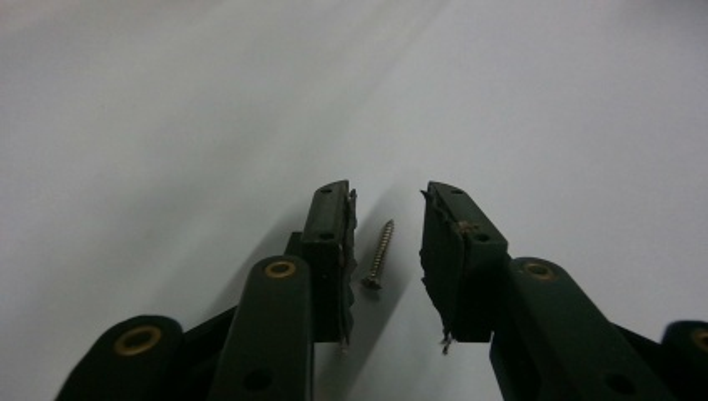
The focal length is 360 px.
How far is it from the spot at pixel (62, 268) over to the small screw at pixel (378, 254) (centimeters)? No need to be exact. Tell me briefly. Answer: Around 9 cm.
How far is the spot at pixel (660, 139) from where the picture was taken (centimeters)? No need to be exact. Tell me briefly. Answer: It's roughly 16 cm from the lens.
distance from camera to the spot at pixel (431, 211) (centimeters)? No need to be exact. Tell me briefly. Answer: 9 cm or so.
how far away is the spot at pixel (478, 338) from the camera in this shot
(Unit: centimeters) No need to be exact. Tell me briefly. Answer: Estimated at 8 cm.
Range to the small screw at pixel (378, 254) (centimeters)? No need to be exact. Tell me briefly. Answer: That's 12 cm.
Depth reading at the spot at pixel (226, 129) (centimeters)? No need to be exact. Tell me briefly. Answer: Roughly 13 cm.
